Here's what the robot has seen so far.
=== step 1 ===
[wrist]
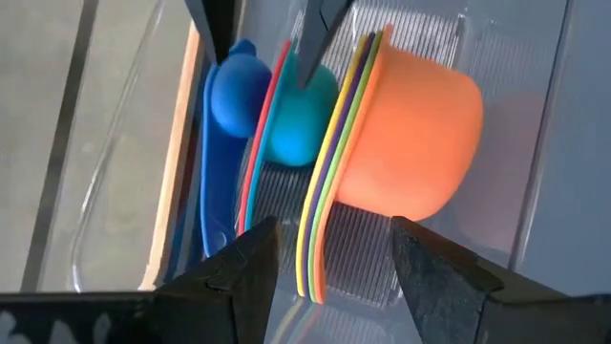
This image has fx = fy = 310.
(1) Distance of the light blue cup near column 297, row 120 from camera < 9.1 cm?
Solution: no
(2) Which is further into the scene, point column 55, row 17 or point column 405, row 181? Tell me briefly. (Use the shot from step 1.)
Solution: Farther: point column 55, row 17
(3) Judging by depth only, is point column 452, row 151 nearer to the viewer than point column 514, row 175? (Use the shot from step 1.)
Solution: yes
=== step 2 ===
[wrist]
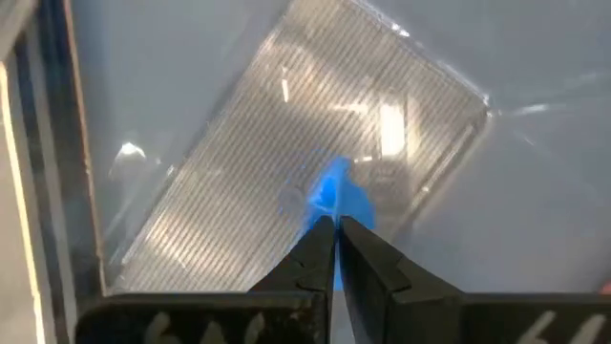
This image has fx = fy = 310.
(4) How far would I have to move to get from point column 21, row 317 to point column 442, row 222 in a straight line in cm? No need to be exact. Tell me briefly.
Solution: Estimated: 23 cm.
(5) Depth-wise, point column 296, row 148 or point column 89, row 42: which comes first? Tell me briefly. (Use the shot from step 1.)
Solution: It looks like point column 296, row 148 is nearer.
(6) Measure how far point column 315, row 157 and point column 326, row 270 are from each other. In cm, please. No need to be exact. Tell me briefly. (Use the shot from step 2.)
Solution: Around 10 cm.
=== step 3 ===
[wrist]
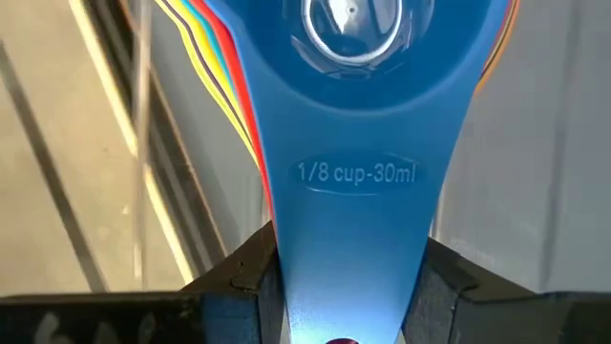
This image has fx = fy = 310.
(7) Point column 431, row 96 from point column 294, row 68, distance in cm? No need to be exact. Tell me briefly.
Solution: Approximately 3 cm.
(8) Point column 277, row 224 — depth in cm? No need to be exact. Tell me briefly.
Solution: Looks like 7 cm.
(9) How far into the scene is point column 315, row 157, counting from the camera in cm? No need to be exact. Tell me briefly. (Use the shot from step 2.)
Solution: The depth is 16 cm.
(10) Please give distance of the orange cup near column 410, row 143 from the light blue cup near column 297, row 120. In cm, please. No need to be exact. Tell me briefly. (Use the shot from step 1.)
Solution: About 6 cm apart.
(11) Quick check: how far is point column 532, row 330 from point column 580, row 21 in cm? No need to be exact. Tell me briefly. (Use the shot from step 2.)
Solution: They're about 19 cm apart.
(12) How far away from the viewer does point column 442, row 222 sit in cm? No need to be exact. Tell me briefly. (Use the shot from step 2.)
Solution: Depth: 17 cm.
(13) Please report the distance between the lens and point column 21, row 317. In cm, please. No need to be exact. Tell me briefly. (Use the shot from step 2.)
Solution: Roughly 16 cm.
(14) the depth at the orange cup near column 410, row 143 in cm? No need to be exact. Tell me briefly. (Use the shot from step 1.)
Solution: It's about 15 cm away.
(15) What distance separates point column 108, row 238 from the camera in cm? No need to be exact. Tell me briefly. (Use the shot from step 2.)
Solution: I'd say 16 cm.
